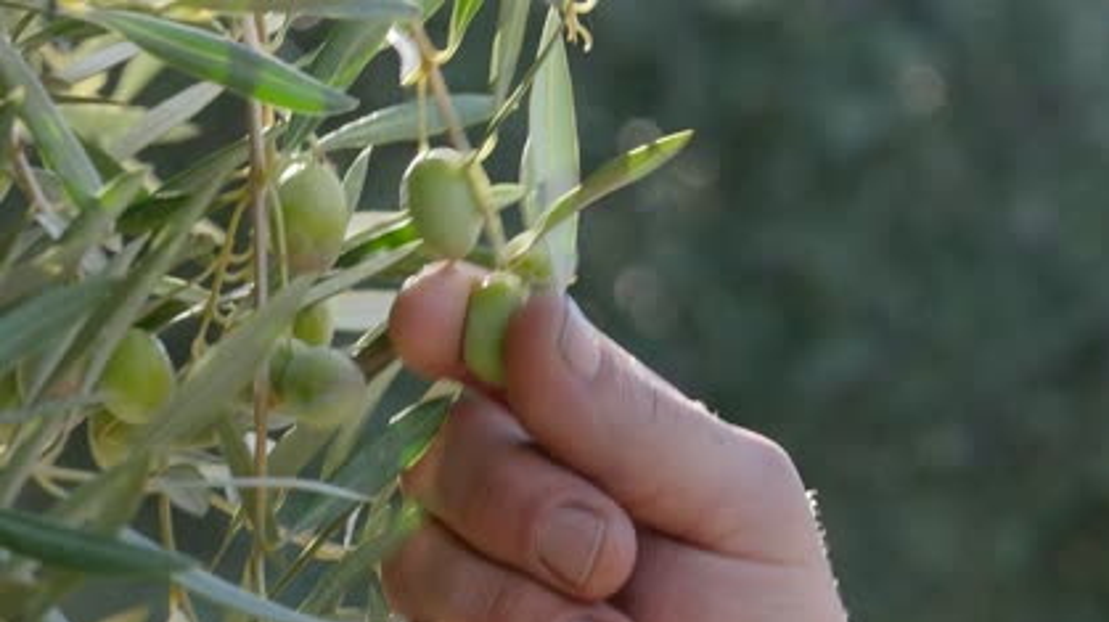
What's the narrow green leaf seen at (551, 152)'s width?
1.0 cm
The olive seen at (313, 218), length end to end?
1.9 cm
Say how far the dark green leaf seen at (226, 62) is from the narrow green leaf seen at (551, 152).
9.3 cm
Whats the length of the olive fruit stem seen at (456, 131)
4.3 cm
